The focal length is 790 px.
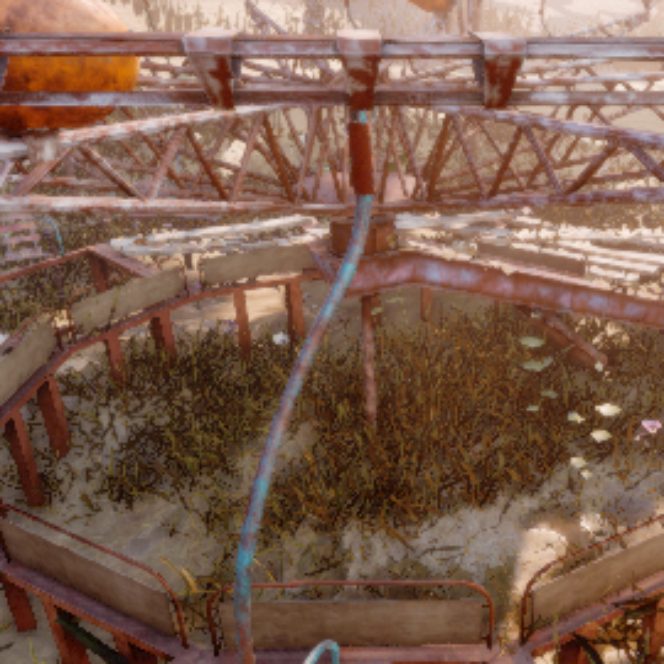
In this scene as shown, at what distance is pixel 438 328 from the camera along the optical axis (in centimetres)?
1034

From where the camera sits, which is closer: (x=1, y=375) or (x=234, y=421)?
(x=1, y=375)

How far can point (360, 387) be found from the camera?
8774mm

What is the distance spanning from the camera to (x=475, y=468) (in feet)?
22.1

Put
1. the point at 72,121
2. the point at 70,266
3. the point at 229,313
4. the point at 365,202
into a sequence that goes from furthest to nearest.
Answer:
the point at 70,266
the point at 229,313
the point at 72,121
the point at 365,202

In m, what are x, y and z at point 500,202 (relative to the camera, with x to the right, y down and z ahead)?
(0.88, -0.65, 4.03)

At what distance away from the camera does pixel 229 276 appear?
1018cm

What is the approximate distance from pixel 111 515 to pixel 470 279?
4175mm

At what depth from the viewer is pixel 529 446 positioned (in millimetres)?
7101

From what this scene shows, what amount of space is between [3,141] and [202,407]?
6688 millimetres

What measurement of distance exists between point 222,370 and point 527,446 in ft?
12.0

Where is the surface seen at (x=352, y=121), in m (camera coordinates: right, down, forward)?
(0.06, -0.47, 1.86)

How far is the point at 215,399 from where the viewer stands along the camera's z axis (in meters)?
9.36

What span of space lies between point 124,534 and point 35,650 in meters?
1.47

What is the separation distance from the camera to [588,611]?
4.58 meters

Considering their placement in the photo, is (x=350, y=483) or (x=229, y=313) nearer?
(x=350, y=483)

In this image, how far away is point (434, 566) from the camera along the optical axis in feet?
20.6

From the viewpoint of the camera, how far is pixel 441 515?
21.7ft

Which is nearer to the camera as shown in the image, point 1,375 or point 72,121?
point 72,121

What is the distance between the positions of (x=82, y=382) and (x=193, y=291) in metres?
1.79

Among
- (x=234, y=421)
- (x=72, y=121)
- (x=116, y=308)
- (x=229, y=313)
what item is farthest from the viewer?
(x=229, y=313)

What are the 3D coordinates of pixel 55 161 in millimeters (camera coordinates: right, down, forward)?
(-890, -551, 2908)

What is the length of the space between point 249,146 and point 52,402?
15.8ft
